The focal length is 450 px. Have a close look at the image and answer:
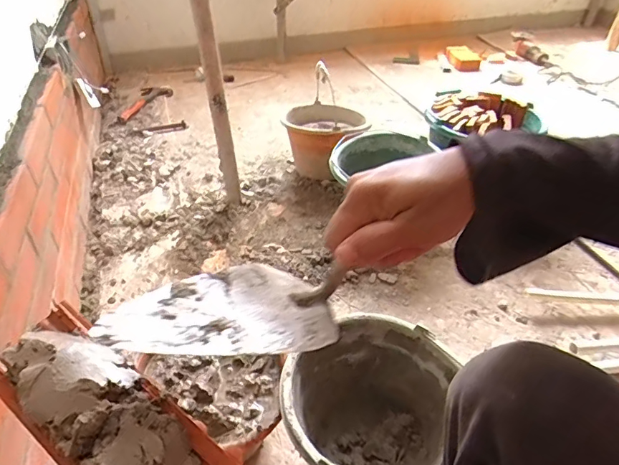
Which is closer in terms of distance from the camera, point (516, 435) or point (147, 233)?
point (516, 435)

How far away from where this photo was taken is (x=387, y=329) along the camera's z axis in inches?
28.28

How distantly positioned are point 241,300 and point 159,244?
880 mm

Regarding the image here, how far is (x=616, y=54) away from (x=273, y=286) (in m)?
2.462

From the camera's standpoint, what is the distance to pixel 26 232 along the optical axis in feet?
2.344

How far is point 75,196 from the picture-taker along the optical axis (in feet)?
3.590

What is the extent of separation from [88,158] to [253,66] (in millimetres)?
977

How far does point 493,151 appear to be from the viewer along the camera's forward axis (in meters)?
0.309

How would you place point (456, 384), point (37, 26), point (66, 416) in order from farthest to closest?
point (37, 26), point (456, 384), point (66, 416)

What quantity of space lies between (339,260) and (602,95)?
1.948 metres

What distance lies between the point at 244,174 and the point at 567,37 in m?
1.678

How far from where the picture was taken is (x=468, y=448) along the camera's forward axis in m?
0.338

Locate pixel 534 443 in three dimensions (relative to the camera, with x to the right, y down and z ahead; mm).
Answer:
(150, 141, 311)

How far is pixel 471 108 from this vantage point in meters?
1.188

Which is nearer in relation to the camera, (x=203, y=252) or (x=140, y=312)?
(x=140, y=312)

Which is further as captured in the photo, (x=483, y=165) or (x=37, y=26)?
(x=37, y=26)

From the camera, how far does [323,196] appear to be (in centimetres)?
126.4

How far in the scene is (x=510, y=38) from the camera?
212.6 cm

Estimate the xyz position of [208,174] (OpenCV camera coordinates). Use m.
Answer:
(-0.313, -0.177, 1.350)

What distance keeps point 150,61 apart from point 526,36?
1.724m

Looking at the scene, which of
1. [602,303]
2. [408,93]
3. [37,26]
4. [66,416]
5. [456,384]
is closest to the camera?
[66,416]

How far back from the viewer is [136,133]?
1.548 m

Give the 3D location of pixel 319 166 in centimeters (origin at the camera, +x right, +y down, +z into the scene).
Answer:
(2.8, -19.0, 130.2)
